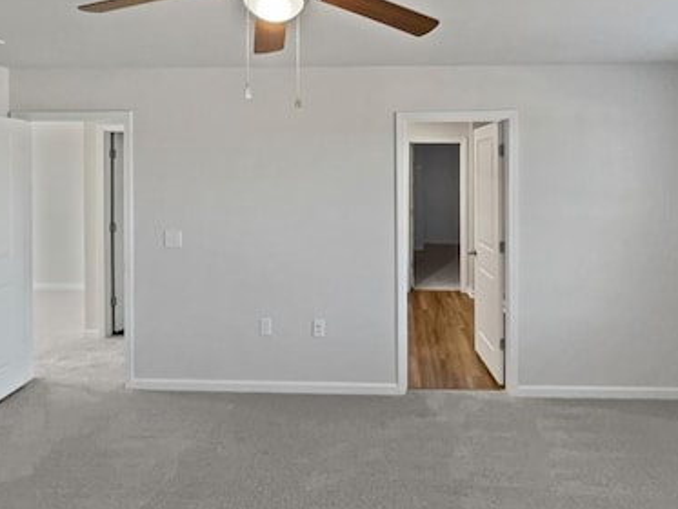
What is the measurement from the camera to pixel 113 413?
413 cm

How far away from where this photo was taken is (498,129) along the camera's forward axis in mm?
4401

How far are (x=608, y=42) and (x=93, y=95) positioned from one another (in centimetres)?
352

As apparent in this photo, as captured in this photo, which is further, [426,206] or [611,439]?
[426,206]

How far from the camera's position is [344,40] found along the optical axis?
3.44 m

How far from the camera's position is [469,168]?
7812 millimetres

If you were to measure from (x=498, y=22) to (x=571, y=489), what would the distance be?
7.80 ft

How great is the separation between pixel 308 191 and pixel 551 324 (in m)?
2.00

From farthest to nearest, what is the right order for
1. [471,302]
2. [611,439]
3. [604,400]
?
[471,302] → [604,400] → [611,439]

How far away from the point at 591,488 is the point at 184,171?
3.29 m

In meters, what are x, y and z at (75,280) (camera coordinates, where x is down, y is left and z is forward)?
(0.32, 3.37, 7.97)

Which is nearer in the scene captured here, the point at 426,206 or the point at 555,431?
the point at 555,431

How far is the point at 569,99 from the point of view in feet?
13.5

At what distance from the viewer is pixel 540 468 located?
127 inches

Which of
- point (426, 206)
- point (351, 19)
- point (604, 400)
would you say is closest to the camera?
point (351, 19)

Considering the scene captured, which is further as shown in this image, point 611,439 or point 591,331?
point 591,331

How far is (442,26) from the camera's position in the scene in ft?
10.1

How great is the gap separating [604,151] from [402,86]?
4.93ft

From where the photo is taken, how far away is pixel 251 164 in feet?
14.4

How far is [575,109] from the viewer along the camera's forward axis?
13.5ft

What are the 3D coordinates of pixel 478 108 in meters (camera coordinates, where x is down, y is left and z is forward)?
(-1.05, -1.00, 4.19)

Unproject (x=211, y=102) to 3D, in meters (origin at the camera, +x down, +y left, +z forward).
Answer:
(-1.11, 0.92, 4.36)

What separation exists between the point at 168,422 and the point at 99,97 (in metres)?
2.36
